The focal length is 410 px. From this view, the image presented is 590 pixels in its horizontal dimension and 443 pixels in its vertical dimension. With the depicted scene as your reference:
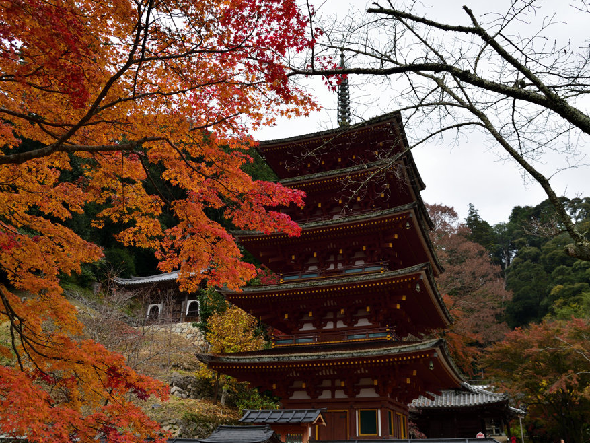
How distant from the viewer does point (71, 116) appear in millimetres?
6029

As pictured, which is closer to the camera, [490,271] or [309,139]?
[309,139]

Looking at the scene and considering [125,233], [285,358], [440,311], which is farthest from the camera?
[440,311]

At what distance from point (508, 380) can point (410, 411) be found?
5.86 m

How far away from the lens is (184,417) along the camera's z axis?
15.5 m

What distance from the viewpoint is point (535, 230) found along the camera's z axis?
4.82m

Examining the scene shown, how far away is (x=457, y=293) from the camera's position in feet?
91.3

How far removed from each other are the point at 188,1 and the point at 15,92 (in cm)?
271

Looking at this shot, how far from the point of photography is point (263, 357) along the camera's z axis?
11.0 m

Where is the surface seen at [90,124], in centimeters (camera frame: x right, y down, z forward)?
(-245, -116, 500)

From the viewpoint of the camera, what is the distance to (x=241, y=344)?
18846 millimetres

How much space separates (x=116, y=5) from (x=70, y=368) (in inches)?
195

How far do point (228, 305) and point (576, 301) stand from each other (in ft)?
81.4

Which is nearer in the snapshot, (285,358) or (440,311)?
(285,358)

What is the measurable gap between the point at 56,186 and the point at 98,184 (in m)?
0.75

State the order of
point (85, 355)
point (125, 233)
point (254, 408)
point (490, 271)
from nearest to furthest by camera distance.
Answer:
point (85, 355) → point (125, 233) → point (254, 408) → point (490, 271)

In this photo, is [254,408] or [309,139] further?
[254,408]

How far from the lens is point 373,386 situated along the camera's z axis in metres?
10.6

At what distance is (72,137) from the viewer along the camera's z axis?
631cm

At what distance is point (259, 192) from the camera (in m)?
7.94

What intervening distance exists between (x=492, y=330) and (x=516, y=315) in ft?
36.2

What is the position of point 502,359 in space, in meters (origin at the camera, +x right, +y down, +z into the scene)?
(10.43, 6.92, 20.44)

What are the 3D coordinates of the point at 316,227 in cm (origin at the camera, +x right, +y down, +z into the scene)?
(64, 17, 1205)
